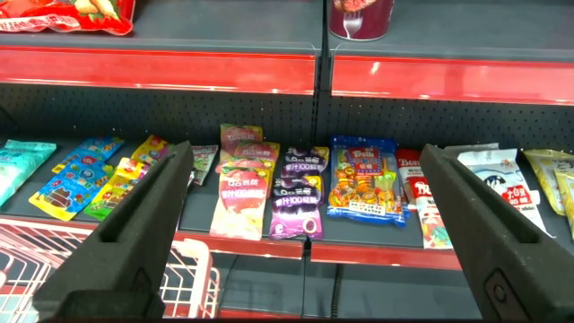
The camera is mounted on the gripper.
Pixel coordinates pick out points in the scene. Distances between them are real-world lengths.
The Euclidean distance from the spot at (512, 86) to the spot at (252, 285) measures 86 cm.
The Euclidean distance from the spot at (302, 57) to the spot at (443, 125) measures 55 cm.
The Euclidean distance from the spot at (281, 273) to the spot at (326, 272) measures 15 cm.
The depth of the spot at (326, 272) is 98 cm.
Looking through the camera, the spot at (360, 128) is about 76 cm away.
